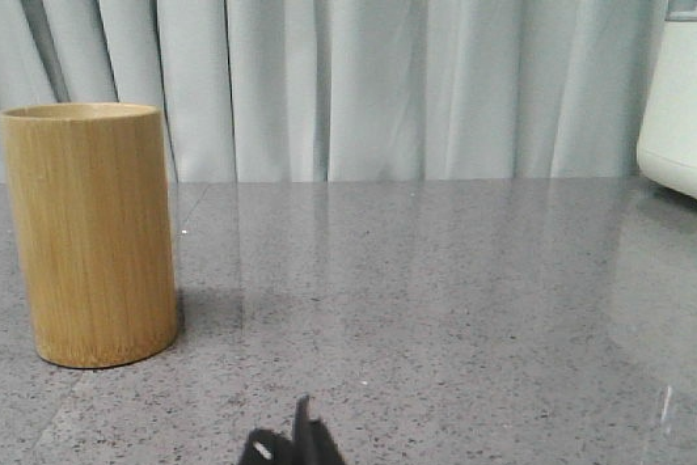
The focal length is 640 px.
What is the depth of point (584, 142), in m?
0.726
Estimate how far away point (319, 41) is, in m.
0.708
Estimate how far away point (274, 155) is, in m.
0.758
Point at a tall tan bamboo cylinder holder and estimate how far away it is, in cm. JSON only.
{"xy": [85, 163], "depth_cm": 30.6}
